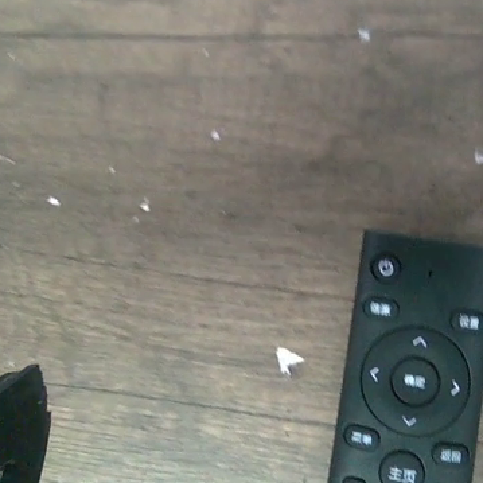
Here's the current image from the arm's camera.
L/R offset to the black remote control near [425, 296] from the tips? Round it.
right 0.03 metres
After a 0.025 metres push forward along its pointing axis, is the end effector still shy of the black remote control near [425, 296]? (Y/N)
Y
